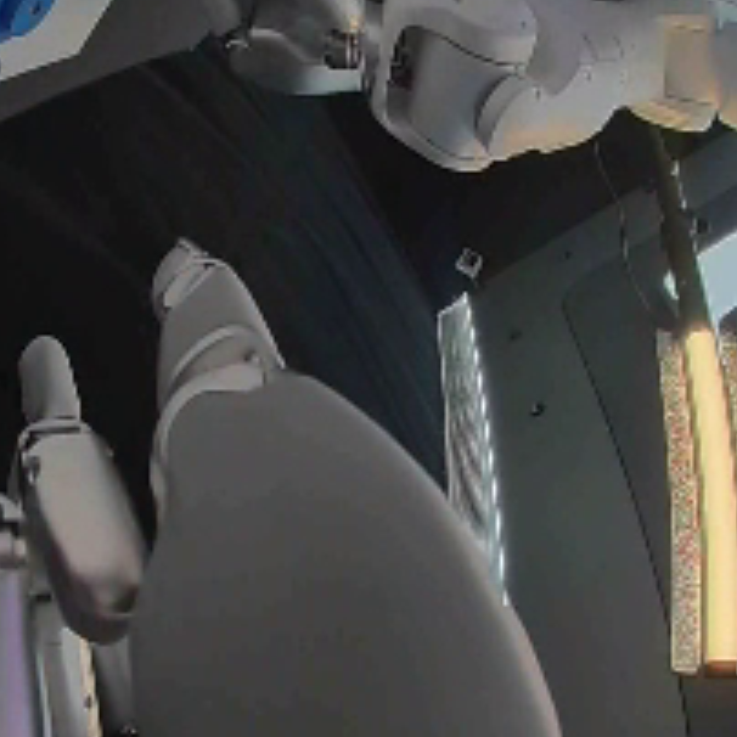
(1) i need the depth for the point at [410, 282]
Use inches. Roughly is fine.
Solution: 122in
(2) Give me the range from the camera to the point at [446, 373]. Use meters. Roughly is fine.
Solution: 3.16m
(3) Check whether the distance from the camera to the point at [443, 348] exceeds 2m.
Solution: Yes
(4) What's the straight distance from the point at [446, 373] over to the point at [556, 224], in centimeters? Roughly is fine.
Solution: 117cm
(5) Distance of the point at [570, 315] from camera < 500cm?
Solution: Yes
